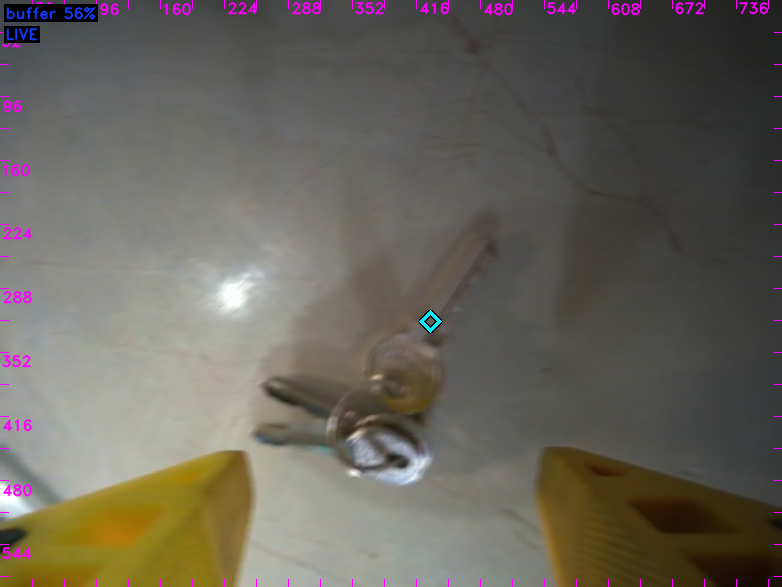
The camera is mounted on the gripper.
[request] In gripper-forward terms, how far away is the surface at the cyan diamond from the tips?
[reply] 1.6 cm
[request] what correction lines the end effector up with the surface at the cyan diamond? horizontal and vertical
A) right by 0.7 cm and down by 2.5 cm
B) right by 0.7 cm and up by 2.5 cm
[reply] B
